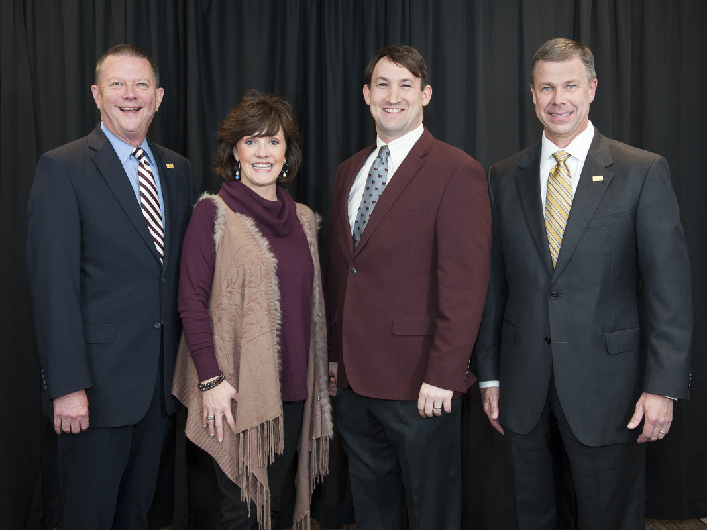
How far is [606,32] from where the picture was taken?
282cm

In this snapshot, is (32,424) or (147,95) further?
(32,424)

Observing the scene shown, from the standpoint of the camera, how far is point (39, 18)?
2803mm

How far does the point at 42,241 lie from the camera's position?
182 cm

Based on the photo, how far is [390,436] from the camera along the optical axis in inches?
77.5

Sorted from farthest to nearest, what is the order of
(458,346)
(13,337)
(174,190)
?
(13,337), (174,190), (458,346)

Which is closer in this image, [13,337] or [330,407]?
[330,407]

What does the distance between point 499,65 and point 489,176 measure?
988 mm

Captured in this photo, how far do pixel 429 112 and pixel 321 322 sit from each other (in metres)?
1.40

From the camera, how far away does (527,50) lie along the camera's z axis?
2.84m

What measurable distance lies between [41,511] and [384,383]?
2.04 metres

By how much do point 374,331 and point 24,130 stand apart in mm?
2089

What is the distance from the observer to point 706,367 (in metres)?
2.89

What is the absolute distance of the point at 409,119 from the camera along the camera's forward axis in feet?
6.65

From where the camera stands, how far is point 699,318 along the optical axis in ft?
9.45

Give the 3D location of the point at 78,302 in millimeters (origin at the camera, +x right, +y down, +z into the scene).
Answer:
(-889, 121, 1847)

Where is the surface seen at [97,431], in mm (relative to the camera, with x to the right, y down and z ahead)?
(-856, 557, 1908)

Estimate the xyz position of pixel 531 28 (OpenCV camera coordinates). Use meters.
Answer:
(0.89, -1.19, 2.85)

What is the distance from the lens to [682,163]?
290 cm

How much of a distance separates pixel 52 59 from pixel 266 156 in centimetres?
152

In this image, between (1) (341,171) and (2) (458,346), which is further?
(1) (341,171)

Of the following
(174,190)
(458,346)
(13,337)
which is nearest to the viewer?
(458,346)

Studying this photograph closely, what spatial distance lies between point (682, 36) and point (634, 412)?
209cm
